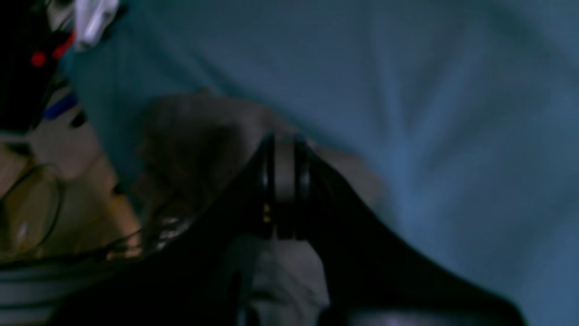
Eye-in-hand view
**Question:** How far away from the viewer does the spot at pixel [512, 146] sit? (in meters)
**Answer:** 0.179 meters

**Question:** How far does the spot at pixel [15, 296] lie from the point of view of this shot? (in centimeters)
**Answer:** 22.1 centimeters

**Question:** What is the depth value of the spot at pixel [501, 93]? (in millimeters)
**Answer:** 189 millimeters

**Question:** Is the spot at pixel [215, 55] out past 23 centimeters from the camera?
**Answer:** yes

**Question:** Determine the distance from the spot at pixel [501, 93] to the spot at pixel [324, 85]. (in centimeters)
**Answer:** 14.1 centimeters

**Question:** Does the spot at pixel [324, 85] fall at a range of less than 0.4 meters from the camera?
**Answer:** yes

